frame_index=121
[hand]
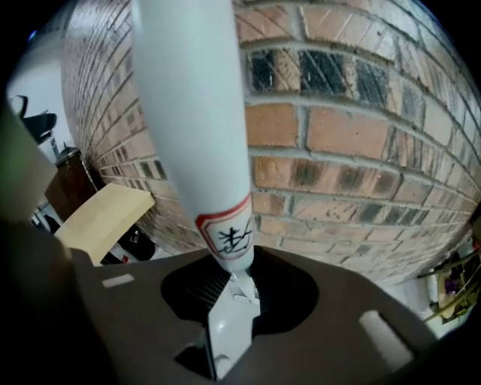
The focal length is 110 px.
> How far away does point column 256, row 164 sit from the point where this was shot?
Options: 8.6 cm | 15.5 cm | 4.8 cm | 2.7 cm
15.5 cm
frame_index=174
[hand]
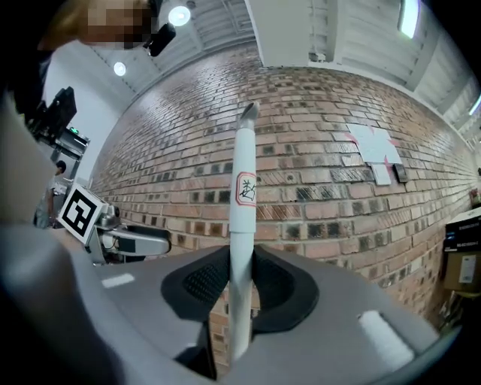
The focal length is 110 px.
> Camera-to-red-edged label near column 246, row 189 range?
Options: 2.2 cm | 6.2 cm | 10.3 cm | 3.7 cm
10.3 cm
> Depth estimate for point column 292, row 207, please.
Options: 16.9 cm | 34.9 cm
34.9 cm
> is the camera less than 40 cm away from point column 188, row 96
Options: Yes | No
No
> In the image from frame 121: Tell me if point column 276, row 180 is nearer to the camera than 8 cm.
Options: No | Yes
No
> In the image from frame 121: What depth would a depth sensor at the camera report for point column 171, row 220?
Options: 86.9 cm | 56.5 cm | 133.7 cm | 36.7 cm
36.7 cm
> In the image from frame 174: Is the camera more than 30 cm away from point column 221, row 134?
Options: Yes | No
Yes
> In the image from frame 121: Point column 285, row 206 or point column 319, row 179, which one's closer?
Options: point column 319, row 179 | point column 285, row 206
point column 319, row 179
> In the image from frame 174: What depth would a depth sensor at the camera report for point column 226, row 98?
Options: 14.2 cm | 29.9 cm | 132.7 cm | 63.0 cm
63.0 cm
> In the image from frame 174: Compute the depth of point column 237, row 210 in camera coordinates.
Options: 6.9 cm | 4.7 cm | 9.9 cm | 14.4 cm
9.9 cm
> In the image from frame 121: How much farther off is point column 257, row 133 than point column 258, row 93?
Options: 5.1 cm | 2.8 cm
2.8 cm
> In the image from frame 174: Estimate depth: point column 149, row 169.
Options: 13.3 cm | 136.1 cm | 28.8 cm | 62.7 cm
62.7 cm
